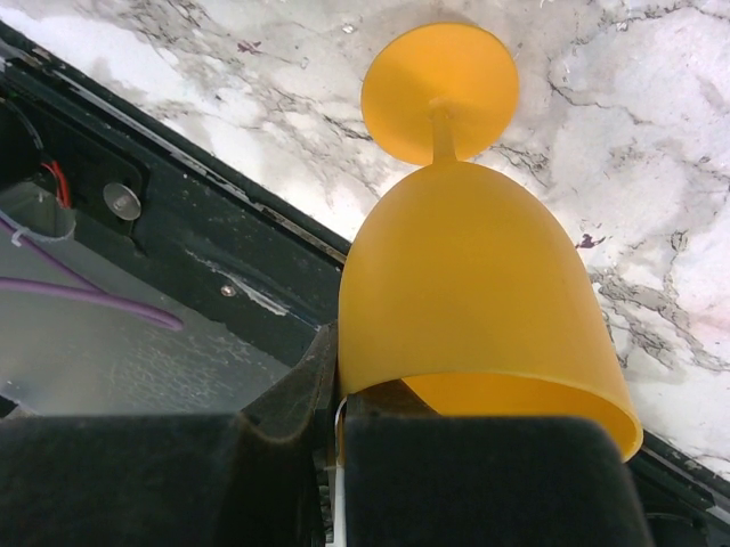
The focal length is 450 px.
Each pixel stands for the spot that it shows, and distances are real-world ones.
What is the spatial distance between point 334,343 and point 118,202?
0.281m

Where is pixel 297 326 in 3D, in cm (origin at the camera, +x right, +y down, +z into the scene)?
(-5.8, 4.1, 36.6)

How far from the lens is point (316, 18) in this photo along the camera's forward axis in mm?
226

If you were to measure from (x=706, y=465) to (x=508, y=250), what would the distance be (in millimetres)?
364

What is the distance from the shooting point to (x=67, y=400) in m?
0.556

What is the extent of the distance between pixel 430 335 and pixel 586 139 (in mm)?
186

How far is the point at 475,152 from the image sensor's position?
229 millimetres

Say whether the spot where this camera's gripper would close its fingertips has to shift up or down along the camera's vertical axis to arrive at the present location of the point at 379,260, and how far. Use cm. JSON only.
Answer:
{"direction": "up", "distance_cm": 2.4}

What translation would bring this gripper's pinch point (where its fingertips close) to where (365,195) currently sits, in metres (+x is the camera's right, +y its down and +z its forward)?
(0.004, -0.070, 0.132)

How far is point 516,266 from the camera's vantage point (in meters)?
0.105

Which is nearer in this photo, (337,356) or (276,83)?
(337,356)

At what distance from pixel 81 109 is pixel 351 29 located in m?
0.201

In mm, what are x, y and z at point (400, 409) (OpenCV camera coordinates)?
(6, 23, 79)

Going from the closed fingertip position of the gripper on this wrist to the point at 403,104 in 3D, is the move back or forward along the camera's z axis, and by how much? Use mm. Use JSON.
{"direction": "forward", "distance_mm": 63}

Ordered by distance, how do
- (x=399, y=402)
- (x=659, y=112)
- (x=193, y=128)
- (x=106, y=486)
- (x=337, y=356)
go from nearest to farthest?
(x=106, y=486), (x=399, y=402), (x=337, y=356), (x=659, y=112), (x=193, y=128)

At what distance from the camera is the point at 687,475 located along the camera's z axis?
35.7 cm

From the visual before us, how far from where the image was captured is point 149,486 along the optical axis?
0.030 m

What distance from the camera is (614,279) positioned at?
271 mm

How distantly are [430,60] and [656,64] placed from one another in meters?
0.104

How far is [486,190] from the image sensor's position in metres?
0.123

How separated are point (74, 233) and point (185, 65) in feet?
0.646

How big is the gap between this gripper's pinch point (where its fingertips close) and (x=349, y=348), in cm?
4.3

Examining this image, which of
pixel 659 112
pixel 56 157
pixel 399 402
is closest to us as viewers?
pixel 399 402

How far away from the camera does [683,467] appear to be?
35.3cm

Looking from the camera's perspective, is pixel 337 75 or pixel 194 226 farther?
pixel 194 226

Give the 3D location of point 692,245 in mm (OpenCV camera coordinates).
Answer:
(181, -17, 246)

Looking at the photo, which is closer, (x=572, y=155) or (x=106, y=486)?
(x=106, y=486)
